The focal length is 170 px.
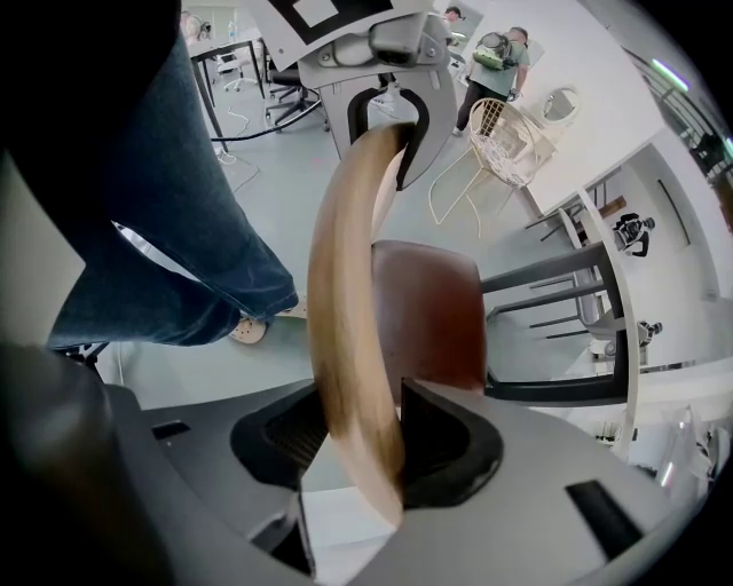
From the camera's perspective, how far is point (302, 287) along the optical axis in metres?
0.742

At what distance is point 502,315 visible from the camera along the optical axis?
963 millimetres

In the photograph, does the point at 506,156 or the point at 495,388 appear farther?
the point at 506,156

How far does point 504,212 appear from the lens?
1.280m

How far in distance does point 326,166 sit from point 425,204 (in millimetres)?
677

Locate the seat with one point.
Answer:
(430,310)

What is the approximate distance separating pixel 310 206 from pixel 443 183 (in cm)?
101.3

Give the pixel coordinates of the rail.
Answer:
(344,321)

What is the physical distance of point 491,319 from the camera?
0.918 meters

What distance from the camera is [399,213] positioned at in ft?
3.132

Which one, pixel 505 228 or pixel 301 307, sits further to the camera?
pixel 505 228

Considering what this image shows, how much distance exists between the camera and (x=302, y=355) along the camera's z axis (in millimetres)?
697

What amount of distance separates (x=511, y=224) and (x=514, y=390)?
5.131 ft

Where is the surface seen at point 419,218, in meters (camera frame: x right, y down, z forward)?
(0.313, -0.464, 0.982)

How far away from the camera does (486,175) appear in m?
1.378

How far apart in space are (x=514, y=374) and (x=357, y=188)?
4.612 ft

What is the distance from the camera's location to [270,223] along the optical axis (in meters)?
0.770

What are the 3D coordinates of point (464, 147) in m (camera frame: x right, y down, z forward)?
(1.102, -1.689, 1.471)

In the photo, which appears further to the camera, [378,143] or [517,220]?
[517,220]
